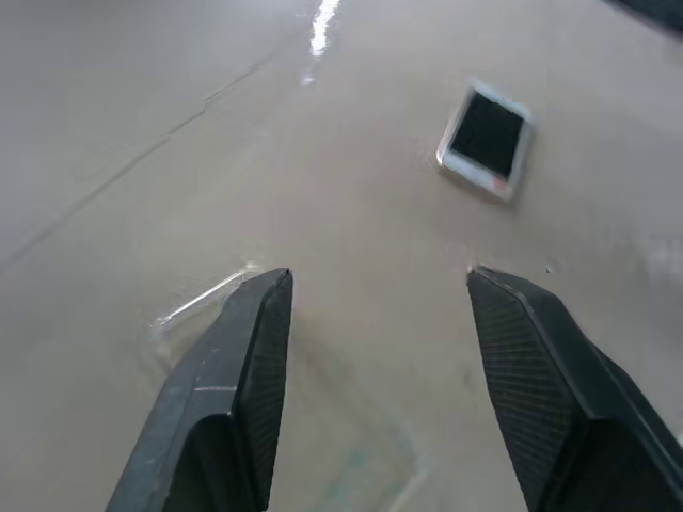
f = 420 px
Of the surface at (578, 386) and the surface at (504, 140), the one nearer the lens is the surface at (578, 386).
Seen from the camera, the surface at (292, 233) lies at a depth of 22.3 cm.
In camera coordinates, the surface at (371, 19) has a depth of 36.0 cm.
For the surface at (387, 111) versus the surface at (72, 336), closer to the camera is the surface at (72, 336).
